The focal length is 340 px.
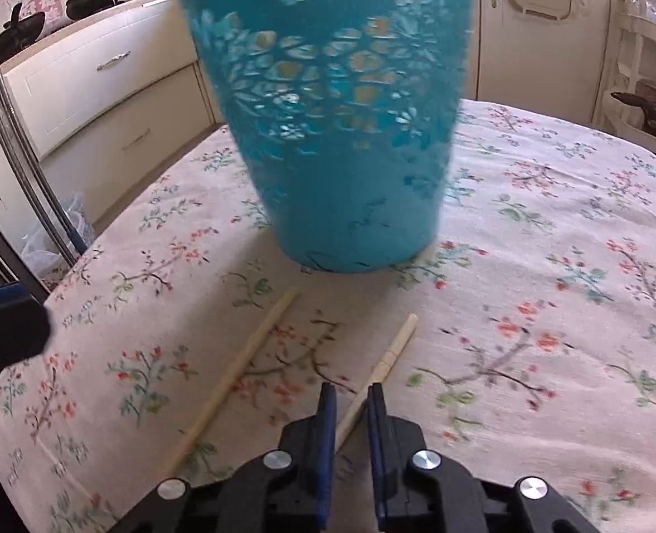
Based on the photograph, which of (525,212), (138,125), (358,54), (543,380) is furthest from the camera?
(138,125)

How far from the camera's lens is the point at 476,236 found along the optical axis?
182 millimetres

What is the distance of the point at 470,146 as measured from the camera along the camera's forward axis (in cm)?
25.9

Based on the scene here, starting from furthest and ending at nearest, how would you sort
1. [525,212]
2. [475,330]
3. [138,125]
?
1. [138,125]
2. [525,212]
3. [475,330]

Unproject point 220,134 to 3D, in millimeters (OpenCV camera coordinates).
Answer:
(-117, -145, 340)

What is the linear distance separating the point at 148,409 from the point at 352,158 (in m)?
0.140

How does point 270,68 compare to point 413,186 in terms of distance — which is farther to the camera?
point 413,186

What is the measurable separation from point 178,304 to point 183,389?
2.15 inches

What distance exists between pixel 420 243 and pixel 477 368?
7.3cm

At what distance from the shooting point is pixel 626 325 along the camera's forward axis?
123 mm

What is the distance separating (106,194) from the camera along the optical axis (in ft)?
3.441

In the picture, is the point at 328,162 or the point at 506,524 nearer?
the point at 506,524

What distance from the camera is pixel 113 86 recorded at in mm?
897

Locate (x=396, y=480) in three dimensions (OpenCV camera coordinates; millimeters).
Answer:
(15, 49, 67)

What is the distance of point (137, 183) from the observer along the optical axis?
1.177 metres

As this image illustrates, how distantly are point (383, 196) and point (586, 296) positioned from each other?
0.118 m

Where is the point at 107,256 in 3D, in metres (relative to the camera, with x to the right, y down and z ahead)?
(-0.169, -0.013, 0.223)

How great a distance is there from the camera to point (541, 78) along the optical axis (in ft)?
2.431

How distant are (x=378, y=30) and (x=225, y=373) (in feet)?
0.477

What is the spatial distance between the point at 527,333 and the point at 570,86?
3.286 feet

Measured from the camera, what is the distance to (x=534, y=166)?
230 mm

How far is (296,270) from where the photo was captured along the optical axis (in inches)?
7.22

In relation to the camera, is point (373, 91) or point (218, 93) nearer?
point (373, 91)
